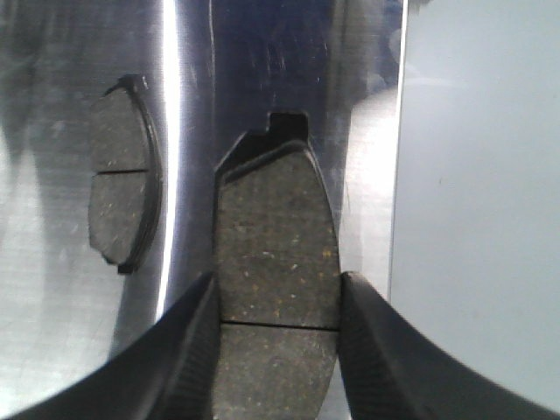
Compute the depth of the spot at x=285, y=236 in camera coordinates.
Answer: ~0.113 metres
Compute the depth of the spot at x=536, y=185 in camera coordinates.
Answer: ~0.905 metres
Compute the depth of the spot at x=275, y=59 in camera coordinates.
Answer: ~0.267 metres
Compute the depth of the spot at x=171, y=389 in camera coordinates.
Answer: ~0.066 metres
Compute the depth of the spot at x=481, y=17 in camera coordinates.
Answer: ~0.909 metres
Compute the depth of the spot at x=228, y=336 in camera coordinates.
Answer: ~0.111 metres
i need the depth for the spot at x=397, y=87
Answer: ~0.255 metres
